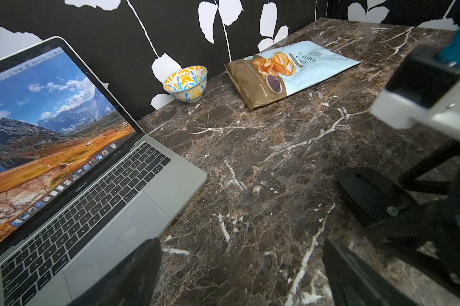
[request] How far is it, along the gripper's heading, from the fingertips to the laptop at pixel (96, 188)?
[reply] Roughly 20.4 cm.
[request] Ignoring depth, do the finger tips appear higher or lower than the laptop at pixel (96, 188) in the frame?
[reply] Lower.
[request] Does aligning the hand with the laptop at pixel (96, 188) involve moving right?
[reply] no
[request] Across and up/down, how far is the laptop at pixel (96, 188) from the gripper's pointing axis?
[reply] 28.2 cm left and 12.8 cm down.
